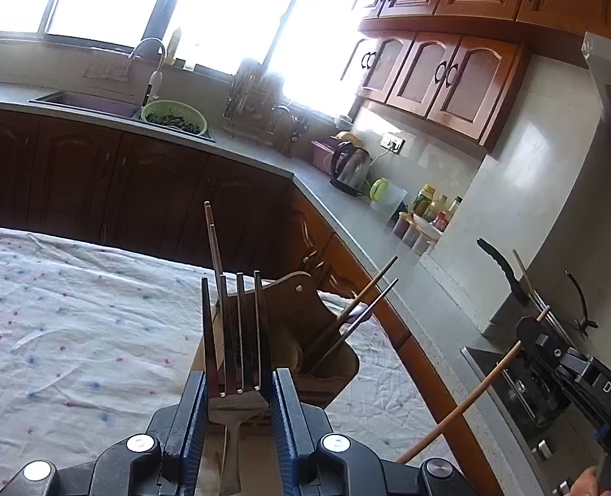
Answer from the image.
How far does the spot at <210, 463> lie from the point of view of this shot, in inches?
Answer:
11.4 in
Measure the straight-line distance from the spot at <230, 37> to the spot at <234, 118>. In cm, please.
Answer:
58.9 cm
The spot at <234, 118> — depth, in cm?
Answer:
161.5 cm
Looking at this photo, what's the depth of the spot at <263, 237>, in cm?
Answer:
156.2 cm
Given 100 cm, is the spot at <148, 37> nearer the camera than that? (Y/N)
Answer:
N
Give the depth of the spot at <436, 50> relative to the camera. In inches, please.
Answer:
47.4 in
